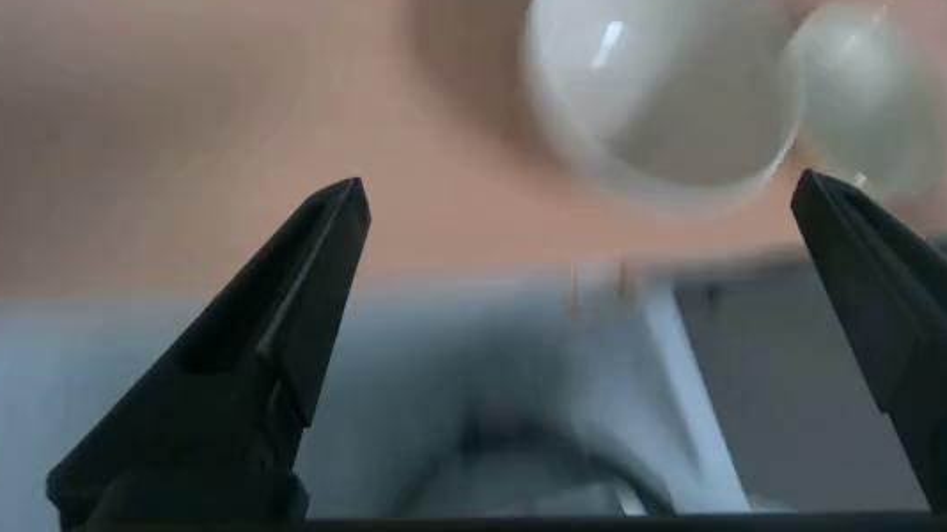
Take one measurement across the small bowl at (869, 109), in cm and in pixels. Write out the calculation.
Actual size ≈ 14.0 cm
Edges: (851, 6), (886, 200)
Size in pixels = √((886 − 851)² + (200 − 6)²) = 197 px
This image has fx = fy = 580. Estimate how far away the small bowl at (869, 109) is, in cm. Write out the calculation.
Depth = focal length × actual size ÷ size in pixels = 580 × 14.0 ÷ 197 = 41.2 cm
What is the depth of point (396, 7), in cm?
31.3
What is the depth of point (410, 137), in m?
0.299
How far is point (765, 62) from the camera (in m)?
0.320
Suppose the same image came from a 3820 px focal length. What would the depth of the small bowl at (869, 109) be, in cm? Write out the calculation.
Depth = focal length × actual size ÷ size in pixels = 3820 × 14.0 ÷ 197 = 271.5 cm
